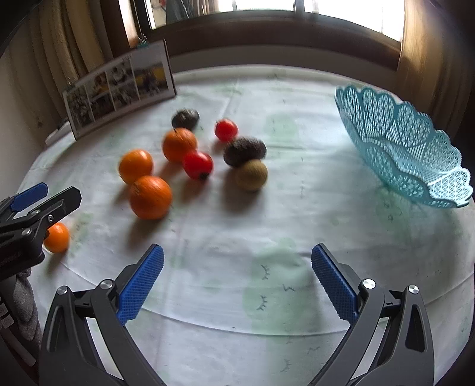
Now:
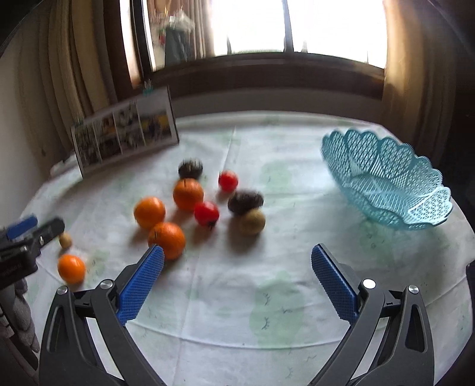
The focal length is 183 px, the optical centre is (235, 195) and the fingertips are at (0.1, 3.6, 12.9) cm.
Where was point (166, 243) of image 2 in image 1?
[148, 200]
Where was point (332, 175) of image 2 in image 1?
[346, 130]
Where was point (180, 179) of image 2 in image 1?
[173, 130]
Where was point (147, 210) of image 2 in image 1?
[132, 164]
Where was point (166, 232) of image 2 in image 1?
[148, 187]
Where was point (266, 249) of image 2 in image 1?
[267, 208]
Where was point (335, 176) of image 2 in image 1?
[350, 133]
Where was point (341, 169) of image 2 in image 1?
[355, 128]
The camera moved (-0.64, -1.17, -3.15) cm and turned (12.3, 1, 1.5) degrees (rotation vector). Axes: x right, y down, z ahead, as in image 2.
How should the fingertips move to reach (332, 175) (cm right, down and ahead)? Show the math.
In image 1: (346, 130)
Lens distortion: too large to triangulate
Depth by eye ≈ 17.6 cm
Right of the camera ≈ 10.4 cm
Down from the camera ≈ -2.2 cm
Offset = (right, down, depth) − fingertips = (10.4, -2.2, 17.6) − (0.1, 3.6, 12.9) = (10.3, -5.8, 4.7) cm
Between the fingers? no
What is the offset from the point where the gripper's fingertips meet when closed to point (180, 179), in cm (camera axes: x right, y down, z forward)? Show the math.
In image 1: (173, 130)
Lens distortion: small
Corrected for the turn = (173, 130) rotated by (-12.3, -1, -1.5) degrees = (171, 173)
Disparity in x = 171 − 180 = -9 px, too small to triangulate
Depth by eye ≈ 29.0 cm
Right of the camera ≈ -9.1 cm
Down from the camera ≈ -2.7 cm
Offset = (right, down, depth) − fingertips = (-9.1, -2.7, 29.0) − (0.1, 3.6, 12.9) = (-9.2, -6.3, 16.1) cm
Between the fingers? no
